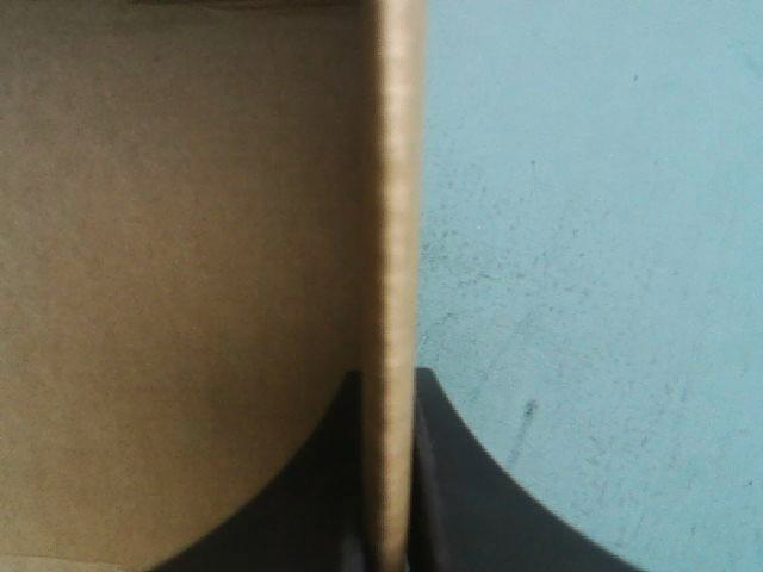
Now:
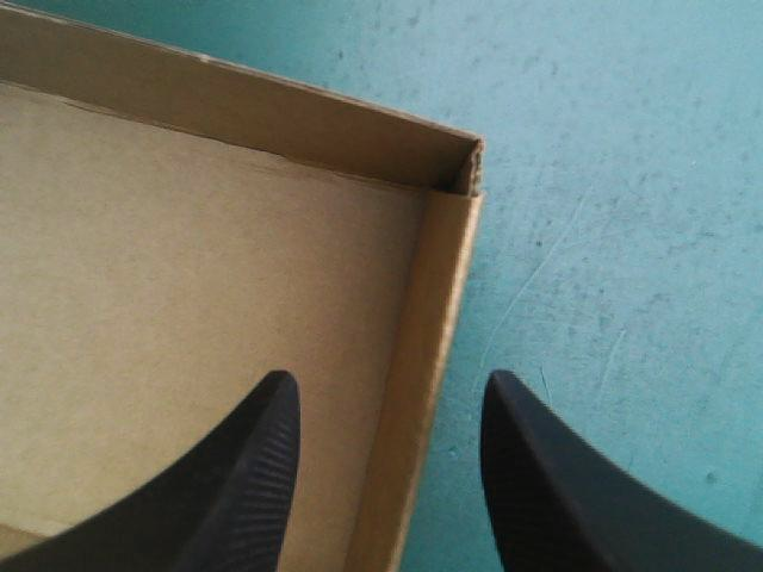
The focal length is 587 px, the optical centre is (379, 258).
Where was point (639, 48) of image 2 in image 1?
[451, 151]
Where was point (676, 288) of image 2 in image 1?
[463, 310]
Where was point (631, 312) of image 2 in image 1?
[431, 323]
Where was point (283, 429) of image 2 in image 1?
on the gripper
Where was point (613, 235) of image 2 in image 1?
[424, 269]
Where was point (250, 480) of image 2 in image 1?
on the gripper
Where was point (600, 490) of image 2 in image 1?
on the gripper
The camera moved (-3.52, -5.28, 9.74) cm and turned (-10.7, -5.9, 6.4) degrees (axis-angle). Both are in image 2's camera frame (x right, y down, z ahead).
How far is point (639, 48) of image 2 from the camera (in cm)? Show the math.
Same point in image 1: (451, 151)
Lens distortion: small
Corrected for the turn = (451, 151) rotated by (10.7, 5.9, -6.4) degrees = (499, 18)
Shift in x = 499 - 639 = -140 px
Pixels from centre = 499 - 379 = 120 px
Depth = (focal length × move right - pixels from centre × move ahead) / shift = (587 × (-3.52) - 120 × 9.74) / (-140) = (-2066.24 - 1168.8) / (-140) = -3235.04 / (-140) = 23.1 cm
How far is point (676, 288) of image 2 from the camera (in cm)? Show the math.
Same point in image 1: (463, 310)
Lens distortion: small
Corrected for the turn = (463, 310) rotated by (10.7, 5.9, -6.4) degrees = (525, 187)
Shift in x = 525 - 676 = -151 px
Pixels from centre = 525 - 379 = 146 px
Depth = (focal length × move right - pixels from centre × move ahead) / shift = (587 × (-3.52) - 146 × 9.74) / (-151) = (-2066.24 - 1422.04) / (-151) = -3488.28 / (-151) = 23.1 cm
